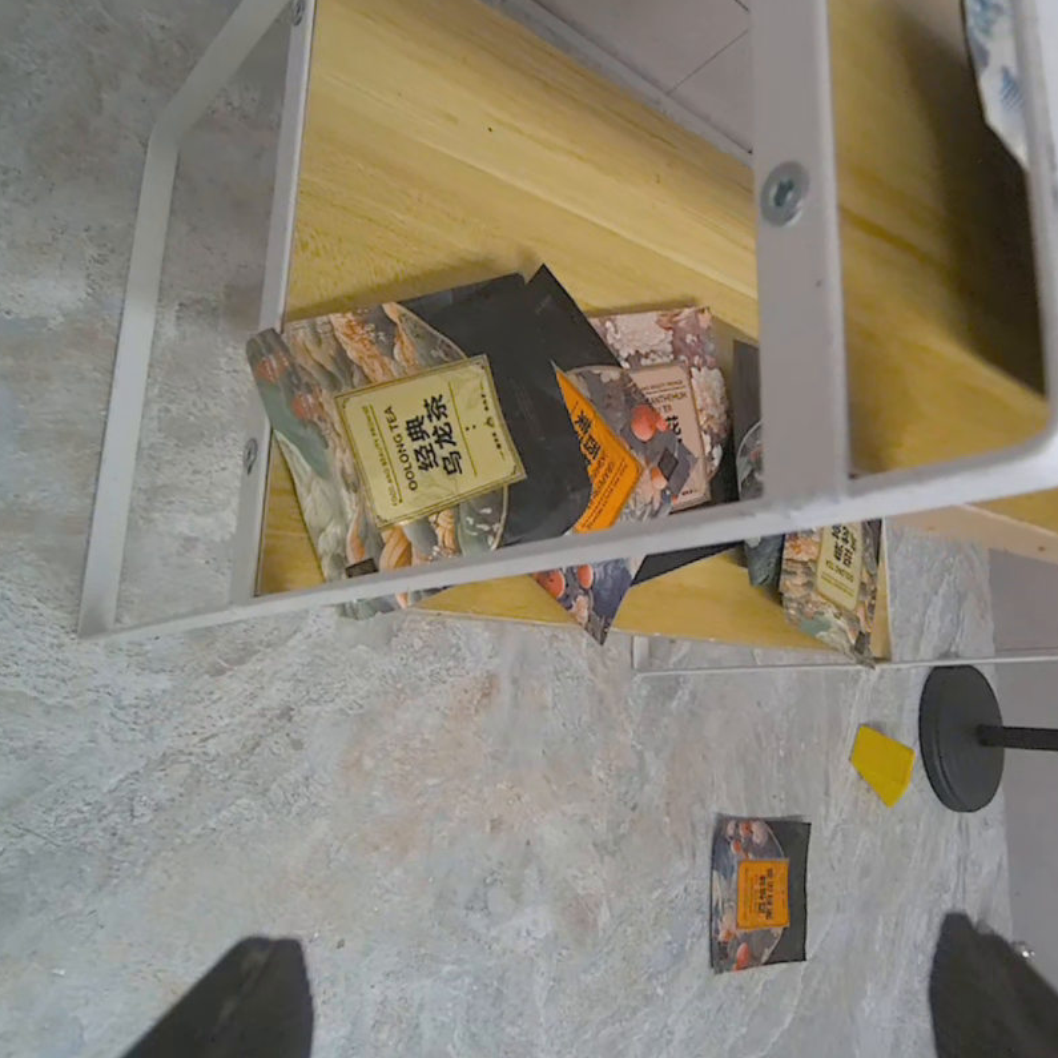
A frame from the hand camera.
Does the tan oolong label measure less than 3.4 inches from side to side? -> Yes.
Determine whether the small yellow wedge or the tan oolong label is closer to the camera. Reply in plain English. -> The nearer one is the tan oolong label.
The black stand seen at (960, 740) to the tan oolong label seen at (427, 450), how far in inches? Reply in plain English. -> Approximately 23.2 inches.
